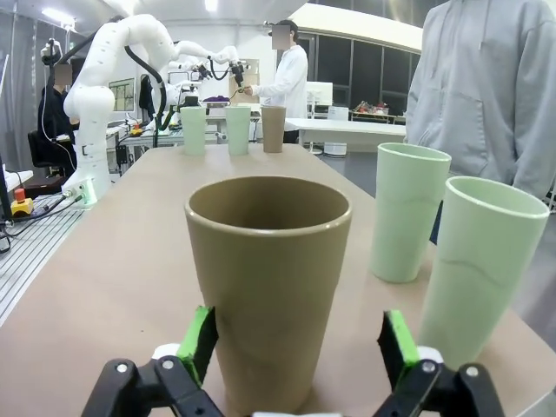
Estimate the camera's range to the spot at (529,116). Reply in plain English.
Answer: Estimated at 47 centimeters.
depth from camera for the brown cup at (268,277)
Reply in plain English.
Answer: 12 centimeters from the camera.
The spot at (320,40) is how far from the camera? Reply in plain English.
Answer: It's roughly 457 centimeters from the lens.
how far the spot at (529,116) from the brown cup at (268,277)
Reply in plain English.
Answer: Just about 68 centimeters.
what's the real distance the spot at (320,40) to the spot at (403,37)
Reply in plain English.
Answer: I'd say 158 centimeters.
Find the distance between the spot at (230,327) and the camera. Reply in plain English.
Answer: Roughly 13 centimeters.
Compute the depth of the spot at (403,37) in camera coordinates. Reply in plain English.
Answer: It's about 464 centimeters away.
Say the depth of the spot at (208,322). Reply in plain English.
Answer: Roughly 12 centimeters.
